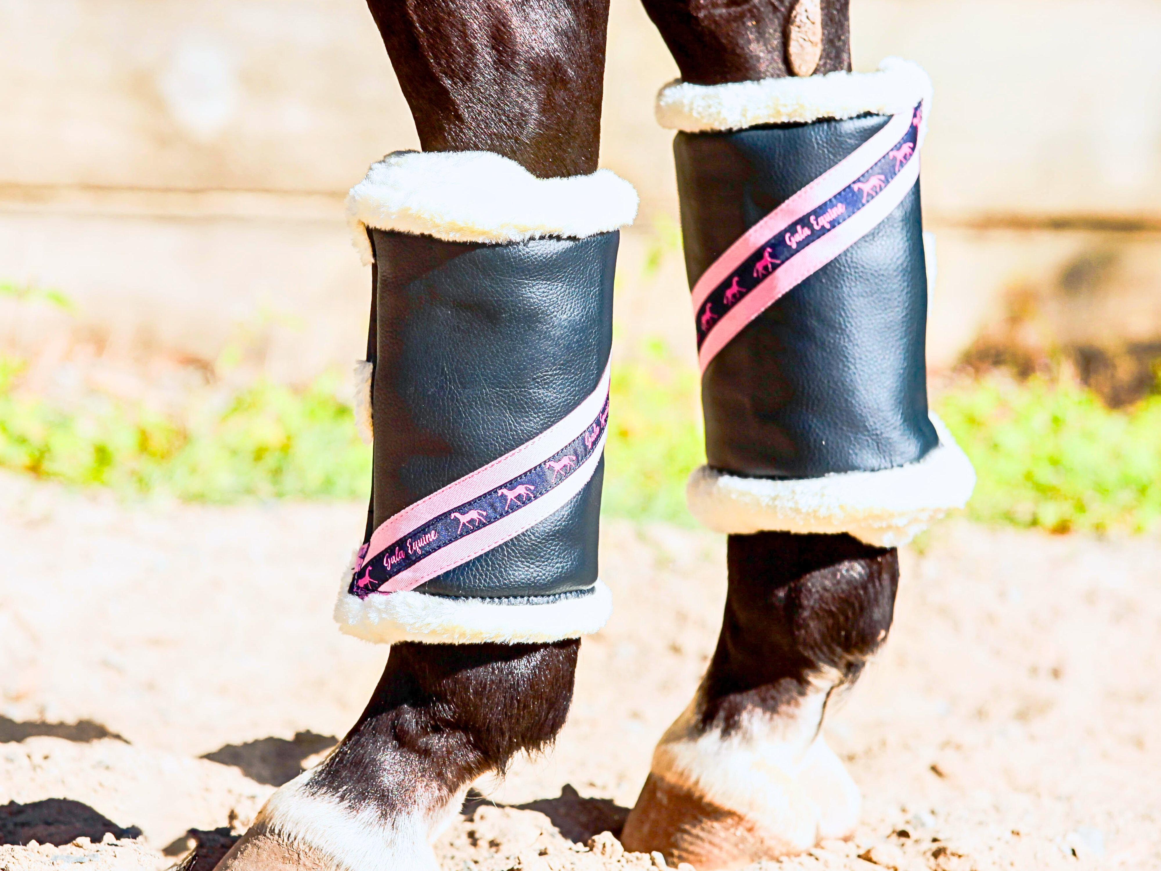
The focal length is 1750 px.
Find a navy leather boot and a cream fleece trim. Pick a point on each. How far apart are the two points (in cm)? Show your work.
Navy leather boot: pixel (486, 400), depth ≈ 94.1 cm
Cream fleece trim: pixel (482, 200), depth ≈ 92.1 cm
Gap in the image plane ≈ 10.5 cm
Depth gap = 94.1 - 92.1 = 2.0 cm
Distance = √(gap in the image plane² + depth gap²) = √(10.5² + 2.0²) = 10.7 cm
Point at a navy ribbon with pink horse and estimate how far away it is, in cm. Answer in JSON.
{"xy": [805, 234], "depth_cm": 108.2}
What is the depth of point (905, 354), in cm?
111.2
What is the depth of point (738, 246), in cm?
110.5
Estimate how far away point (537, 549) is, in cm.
95.1
